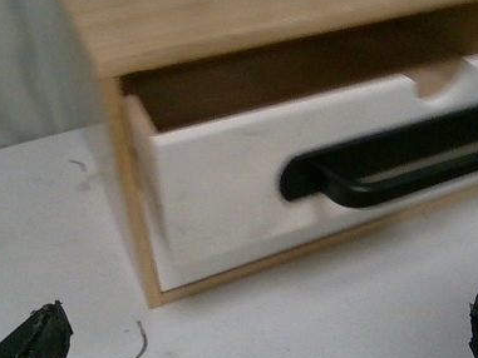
[request] What is the separation between the fingertips and the drawer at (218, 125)? I need it in meters. Digits only.
[reply] 0.136
[request] After a 0.09 m push forward along its pointing axis, is the end effector still shy of the handle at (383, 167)?
[reply] yes
[request] Within 0.05 m, is the end effector aimed at the handle?
[reply] no
